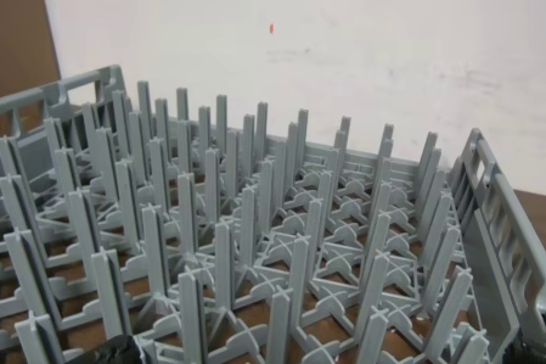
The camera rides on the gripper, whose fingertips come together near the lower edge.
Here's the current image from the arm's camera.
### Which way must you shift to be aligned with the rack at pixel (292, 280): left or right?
left

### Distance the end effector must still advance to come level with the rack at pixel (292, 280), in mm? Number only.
156

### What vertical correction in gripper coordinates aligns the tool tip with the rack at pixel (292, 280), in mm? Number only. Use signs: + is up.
-86

